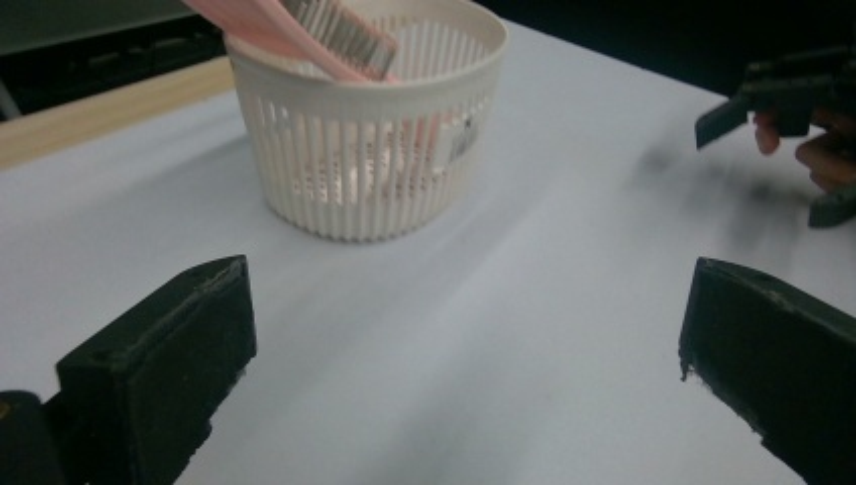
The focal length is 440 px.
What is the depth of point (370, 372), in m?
0.206
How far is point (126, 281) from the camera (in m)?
0.225
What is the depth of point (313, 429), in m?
0.185
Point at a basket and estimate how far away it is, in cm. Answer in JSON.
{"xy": [364, 152], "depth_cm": 21.2}
